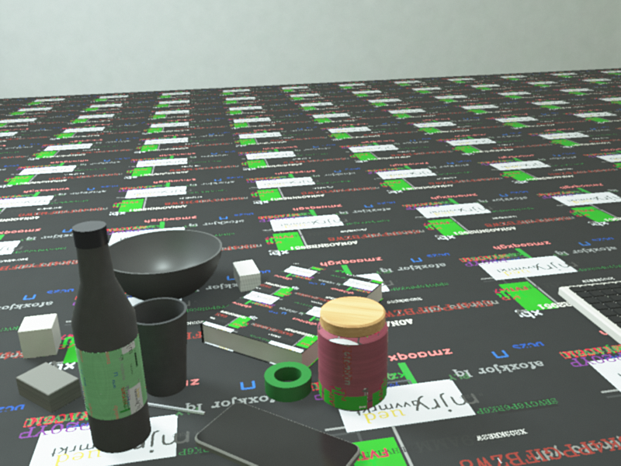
Q1. How far off is the block seen at x=246, y=275 from whoever took this picture?
A1. The photo places the block seen at x=246, y=275 at a depth of 37.9 in.

Q2. How far off is the jar seen at x=352, y=353 from whoever took this picture?
A2. The photo places the jar seen at x=352, y=353 at a depth of 25.5 in.

Q3. How far off is the phone seen at x=272, y=440 from whoever took this picture?
A3. The photo places the phone seen at x=272, y=440 at a depth of 24.6 in.

Q4. How far off is point x=189, y=248 from whoever took this picture?
A4. The photo places point x=189, y=248 at a depth of 40.9 in.

Q5. How far off is point x=506, y=367 from whoever took this picture?
A5. The photo places point x=506, y=367 at a depth of 29.6 in.

Q6. How far off is point x=89, y=370 from whoever took this picture?
A6. The photo places point x=89, y=370 at a depth of 23.4 in.

Q7. As seen in the photo, which lies farther from the camera: point x=315, y=157 or point x=23, y=333?
A7. Between point x=23, y=333 and point x=315, y=157, the one that lies farther from the camera is point x=315, y=157.

